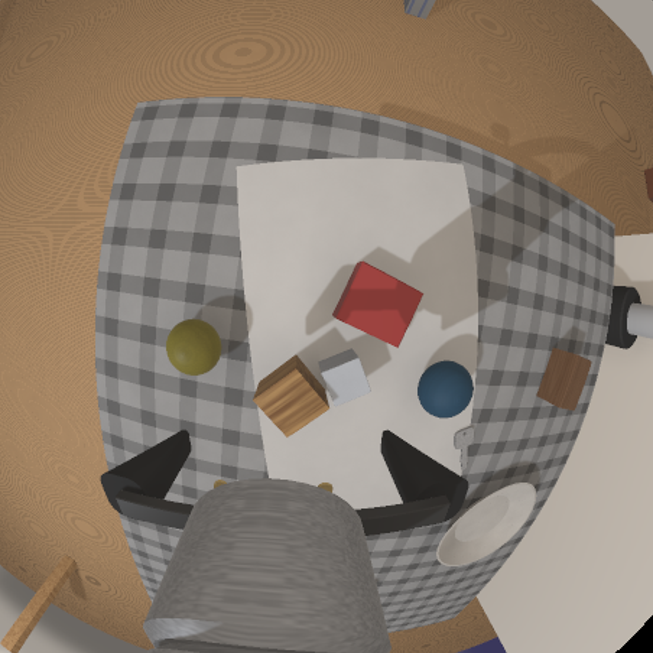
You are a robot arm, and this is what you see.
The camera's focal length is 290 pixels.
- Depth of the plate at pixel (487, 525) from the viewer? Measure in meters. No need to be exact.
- 0.29 m.
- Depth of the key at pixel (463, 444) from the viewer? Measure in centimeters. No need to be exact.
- 26 cm.
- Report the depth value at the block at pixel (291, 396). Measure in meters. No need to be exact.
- 0.20 m.
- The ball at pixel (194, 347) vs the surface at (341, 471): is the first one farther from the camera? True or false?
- False.
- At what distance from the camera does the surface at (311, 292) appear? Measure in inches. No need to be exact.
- 9 in.
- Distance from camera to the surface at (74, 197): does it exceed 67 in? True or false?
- False.
